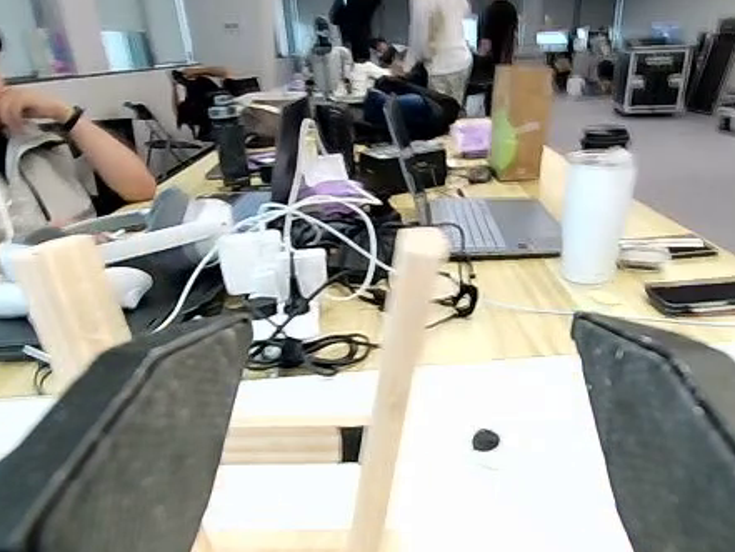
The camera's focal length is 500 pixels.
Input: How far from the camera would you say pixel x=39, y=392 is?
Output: Pixel x=39, y=392 sits about 0.549 m away.
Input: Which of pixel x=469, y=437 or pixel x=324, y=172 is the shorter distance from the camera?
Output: Pixel x=469, y=437, I think.
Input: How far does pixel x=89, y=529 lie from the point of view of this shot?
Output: Estimated at 0.059 m.
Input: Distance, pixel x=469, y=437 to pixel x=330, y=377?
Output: About 0.160 m apart.
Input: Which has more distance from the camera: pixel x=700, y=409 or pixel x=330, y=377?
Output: Pixel x=330, y=377 is the more distant one.
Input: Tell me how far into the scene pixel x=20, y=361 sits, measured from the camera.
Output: About 0.617 m.
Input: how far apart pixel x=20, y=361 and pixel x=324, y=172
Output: Estimated: 0.692 m.
